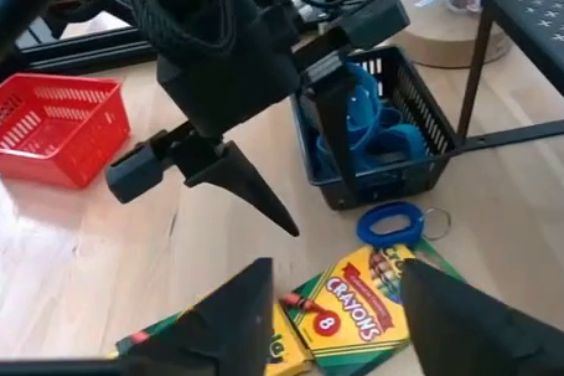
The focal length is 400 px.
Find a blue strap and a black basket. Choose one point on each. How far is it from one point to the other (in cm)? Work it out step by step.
Blue strap: pixel (407, 235), depth ~ 29.2 cm
Black basket: pixel (403, 179), depth ~ 30.6 cm
Difference across the image ~ 4.1 cm
Depth difference = 30.6 - 29.2 = 1.4 cm
Total distance = sqrt(difference across the image**2 + depth difference**2) = sqrt(4.1**2 + 1.4**2) = 4.3 cm
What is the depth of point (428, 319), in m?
0.089
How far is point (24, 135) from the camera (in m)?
0.452
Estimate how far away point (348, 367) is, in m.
0.244
